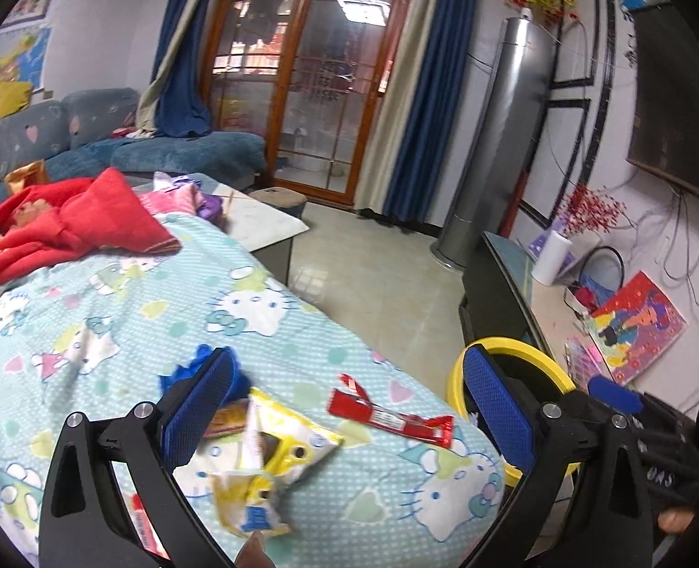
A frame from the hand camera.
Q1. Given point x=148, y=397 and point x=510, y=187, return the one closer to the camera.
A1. point x=148, y=397

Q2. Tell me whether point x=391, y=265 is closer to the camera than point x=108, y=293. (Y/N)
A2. N

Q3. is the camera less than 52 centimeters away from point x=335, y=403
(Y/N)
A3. Y

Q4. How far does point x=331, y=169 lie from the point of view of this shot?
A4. about 224.8 centimeters

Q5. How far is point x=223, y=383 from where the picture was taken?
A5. about 9.4 centimeters

